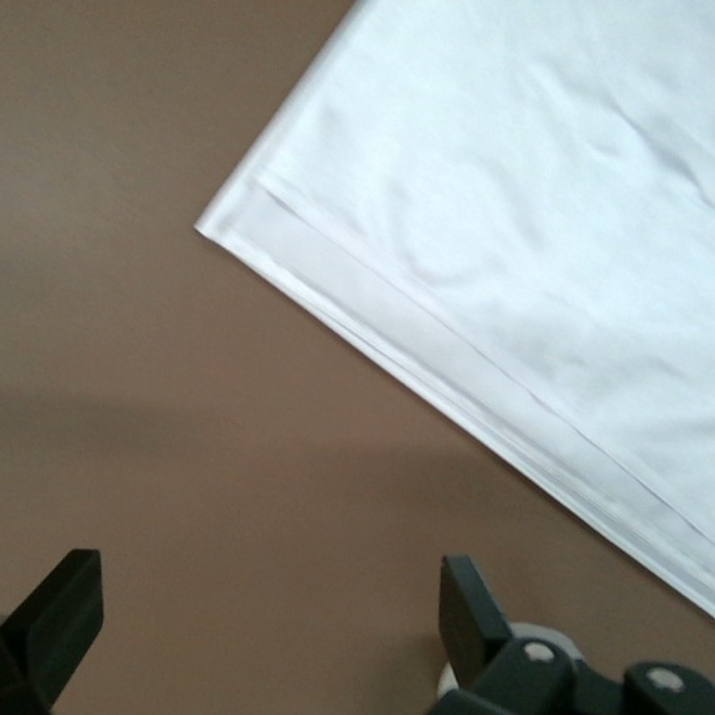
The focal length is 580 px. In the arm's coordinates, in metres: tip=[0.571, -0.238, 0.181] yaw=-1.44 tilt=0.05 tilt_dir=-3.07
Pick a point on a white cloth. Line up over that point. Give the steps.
White cloth: at (520, 197)
Where the gripper would land: (292, 426)
Gap right in the picture ~ 0.132 m
Gap up in the picture ~ 0.131 m
Picture right, in the arm's axes = (cos(yaw), sin(yaw)) = (cos(-1.44), sin(-1.44)) = (0.130, -0.991)
Picture up, in the arm's axes = (-sin(yaw), cos(yaw)) = (0.991, 0.130)
Move = gap right * picture right + gap up * picture up = 0.132 * (0.130, -0.991) + 0.131 * (0.991, 0.130) = (0.147, -0.114) m
Target = tip + move = (0.571, -0.238) + (0.147, -0.114) = (0.718, -0.352) m
Length of the move = sqrt(0.147**2 + (-0.114)**2) = 0.186 m
Lined up already (within 0.02 m)? 0.186 >= 0.02, so no
